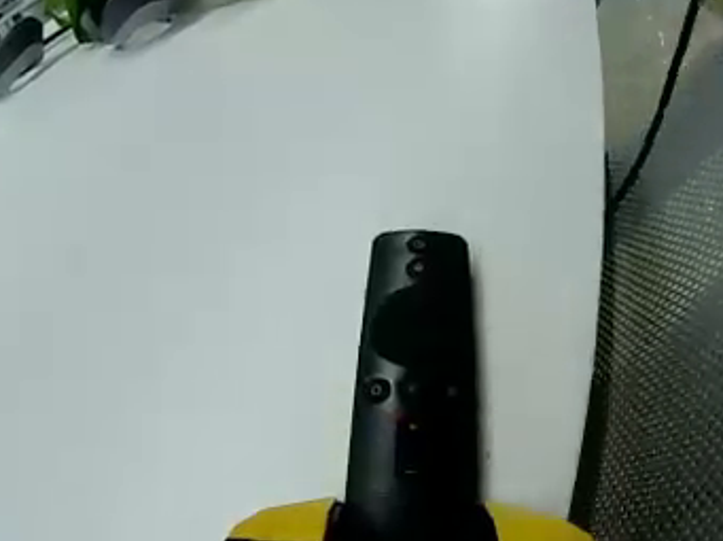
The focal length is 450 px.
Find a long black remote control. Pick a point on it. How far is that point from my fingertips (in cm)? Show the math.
Where the fingertips would meet: pixel (406, 453), depth: about 12.4 cm
Long black remote control: pixel (414, 529), depth: about 9.9 cm
Ahead = object depth - fingertip depth = 9.9 - 12.4 = -2.5 cm
Right of the fingertips: about 0.2 cm
Down from the fingertips: about 1.1 cm
Distance = sqrt(ahead^2 + right^2 + down^2) = sqrt((-2.5)^2 + 0.2^2 + 1.1^2) = 2.7 cm
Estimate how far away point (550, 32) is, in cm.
34.6
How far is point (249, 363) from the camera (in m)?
0.153
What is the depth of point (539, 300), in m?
0.169
